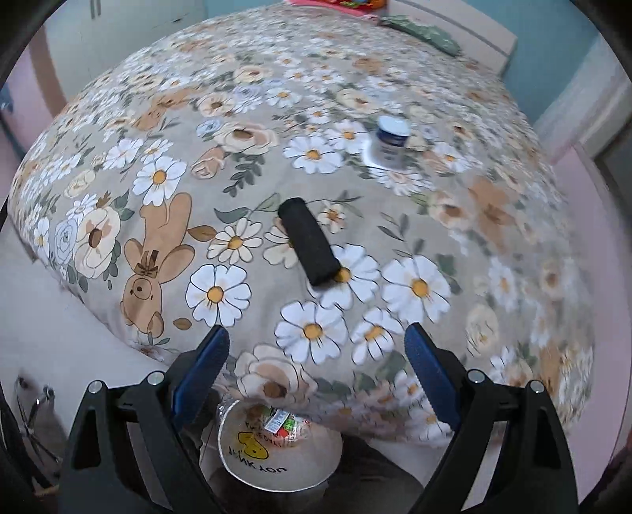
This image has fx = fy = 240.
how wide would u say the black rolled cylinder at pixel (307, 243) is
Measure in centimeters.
3.1 centimeters

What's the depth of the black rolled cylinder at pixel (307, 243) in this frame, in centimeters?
22.1 centimeters

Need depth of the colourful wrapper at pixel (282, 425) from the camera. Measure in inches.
23.0 inches

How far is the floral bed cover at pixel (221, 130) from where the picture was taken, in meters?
0.296 meters

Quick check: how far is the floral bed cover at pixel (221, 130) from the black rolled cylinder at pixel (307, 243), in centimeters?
23.3 centimeters

